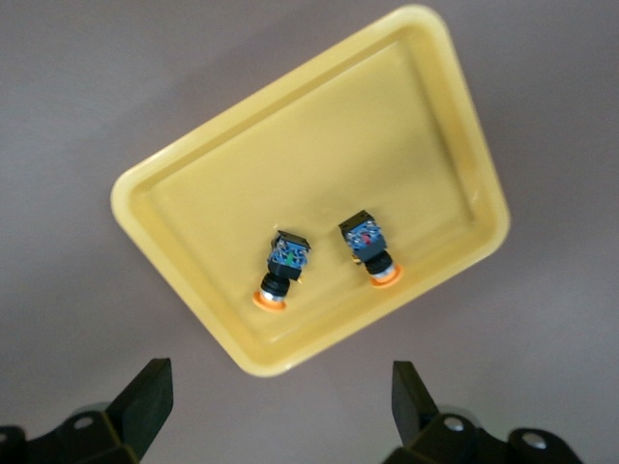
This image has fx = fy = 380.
The estimated width of the tray is 34.0 cm.
The z-distance from the camera to the tray is 37.0 cm.
